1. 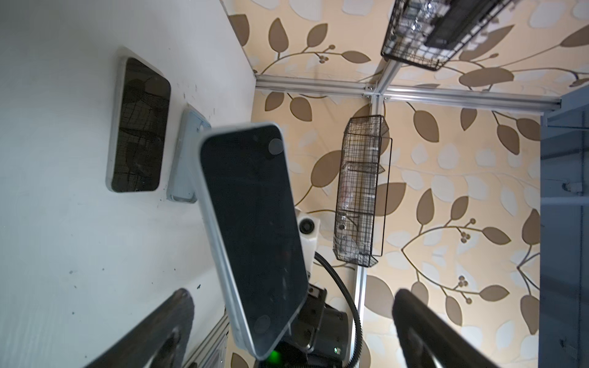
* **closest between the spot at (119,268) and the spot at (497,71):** the spot at (119,268)
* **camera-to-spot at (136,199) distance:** 11 in
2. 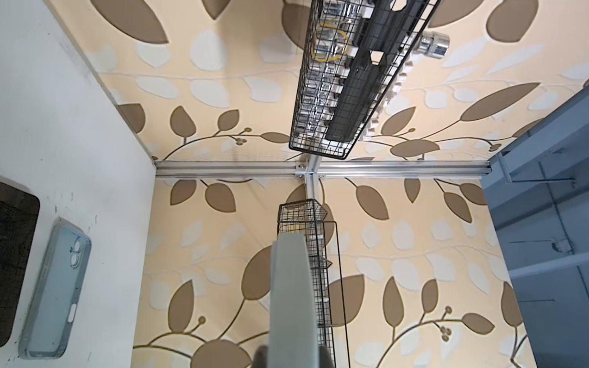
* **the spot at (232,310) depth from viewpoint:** 29 in
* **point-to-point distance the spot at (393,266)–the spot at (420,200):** 8 in
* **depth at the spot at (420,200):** 35 in
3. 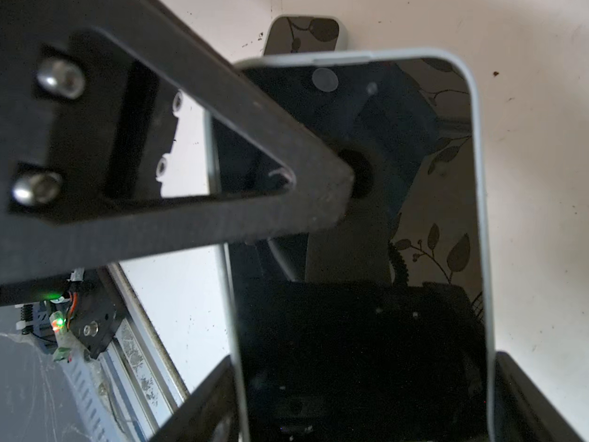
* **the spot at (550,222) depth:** 6 in
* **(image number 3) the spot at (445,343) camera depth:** 3 in
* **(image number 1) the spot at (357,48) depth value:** 21 in
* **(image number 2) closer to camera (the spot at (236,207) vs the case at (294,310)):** the case at (294,310)
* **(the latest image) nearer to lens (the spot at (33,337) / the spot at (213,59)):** the spot at (213,59)
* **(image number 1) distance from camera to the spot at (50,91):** 7 in
